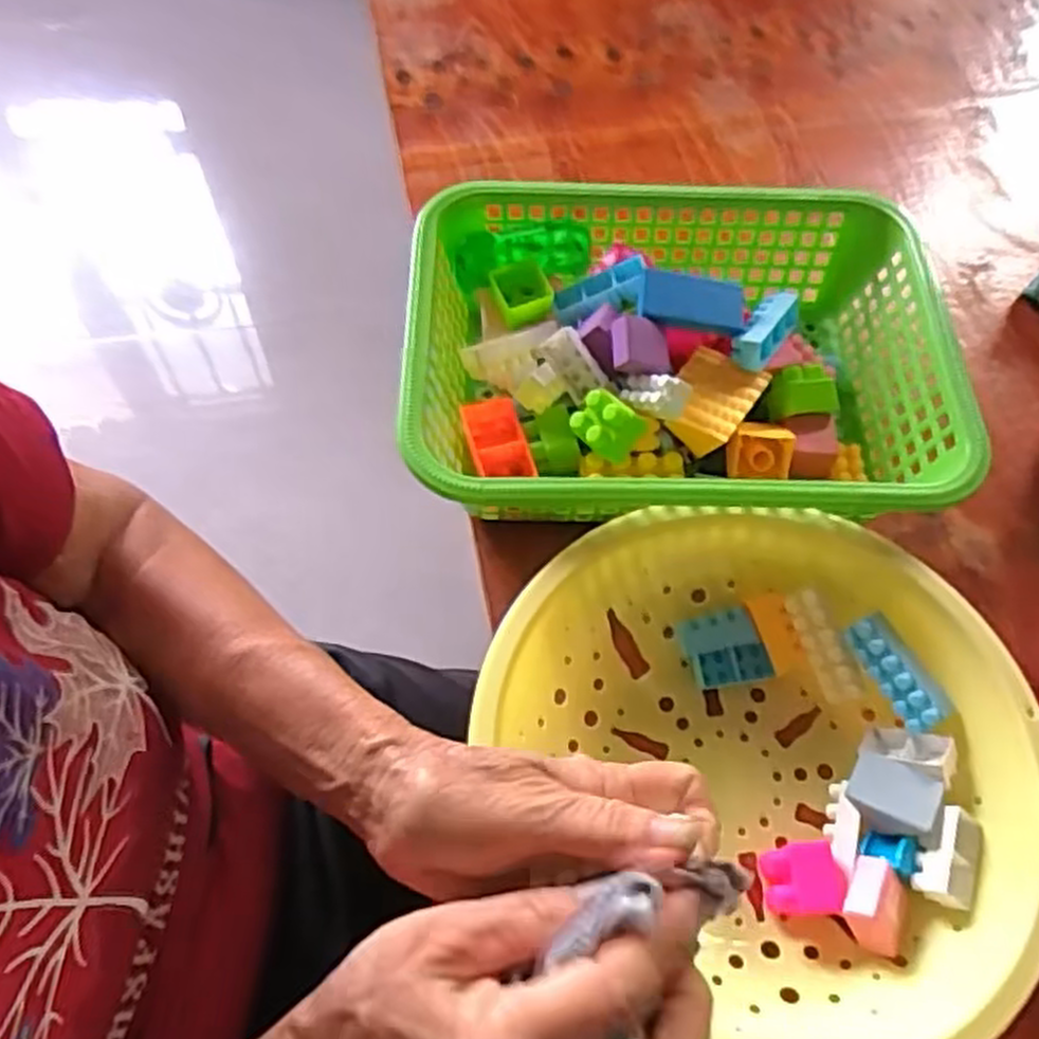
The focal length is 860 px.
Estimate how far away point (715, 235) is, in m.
0.459
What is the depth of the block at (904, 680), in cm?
42.1
